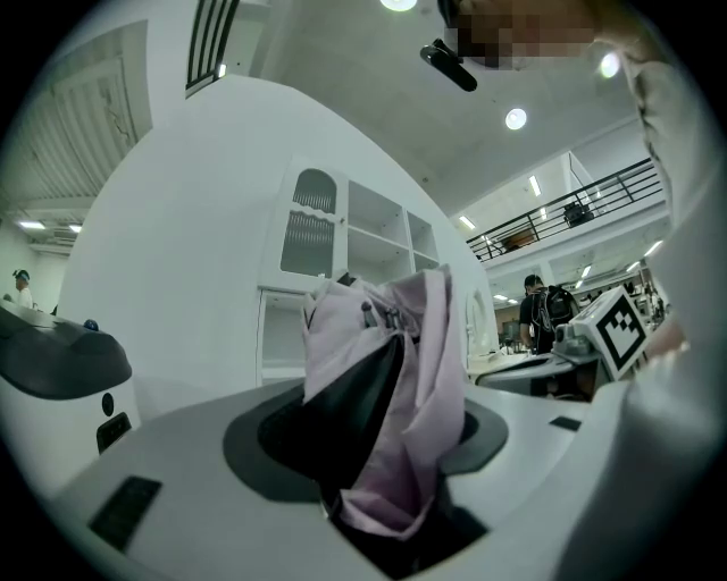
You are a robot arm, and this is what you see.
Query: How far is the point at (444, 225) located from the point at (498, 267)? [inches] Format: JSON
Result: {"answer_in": 111.8}
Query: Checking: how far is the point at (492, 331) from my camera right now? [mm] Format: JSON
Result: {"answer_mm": 1865}
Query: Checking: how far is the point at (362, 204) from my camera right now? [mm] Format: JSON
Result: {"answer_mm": 973}
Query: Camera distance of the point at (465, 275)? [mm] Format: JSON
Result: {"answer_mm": 1889}
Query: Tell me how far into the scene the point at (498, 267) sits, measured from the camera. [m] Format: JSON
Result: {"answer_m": 3.628}
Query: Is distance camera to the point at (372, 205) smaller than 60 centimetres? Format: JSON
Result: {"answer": false}
